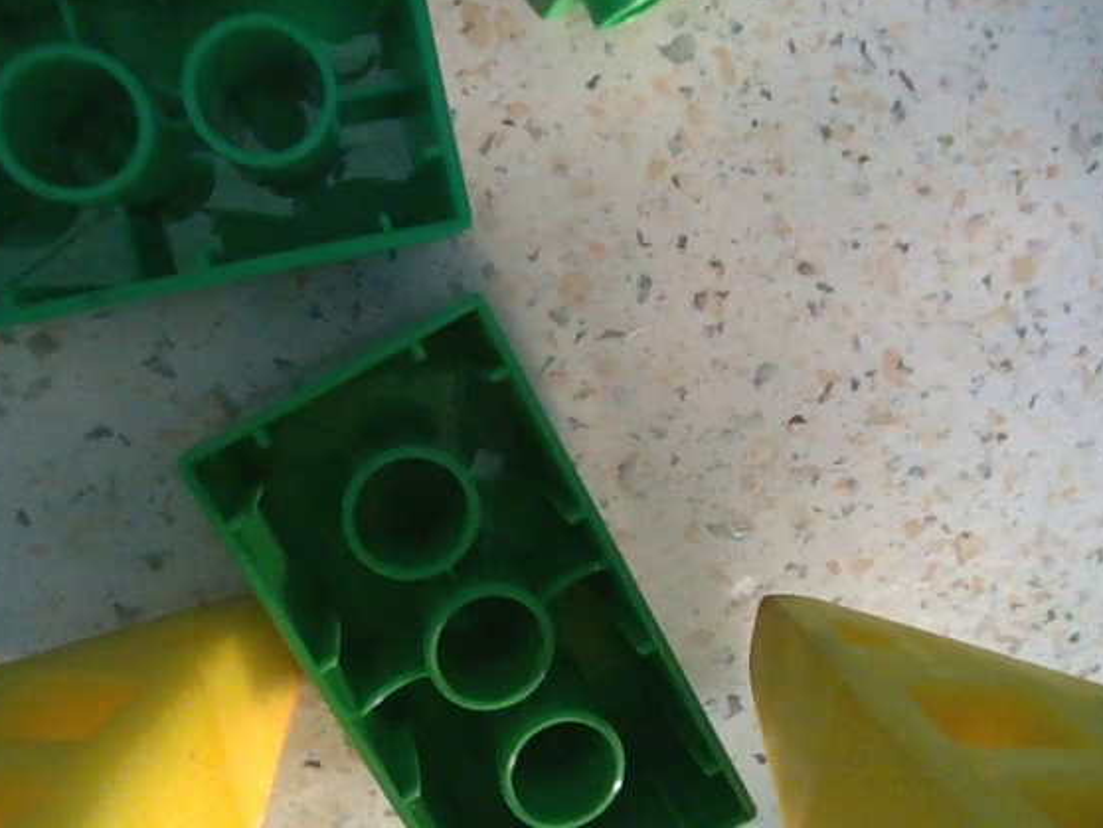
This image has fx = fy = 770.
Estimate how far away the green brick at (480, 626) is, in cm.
7.3
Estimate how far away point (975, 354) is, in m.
0.108
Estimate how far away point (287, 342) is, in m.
0.091
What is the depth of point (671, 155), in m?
0.097
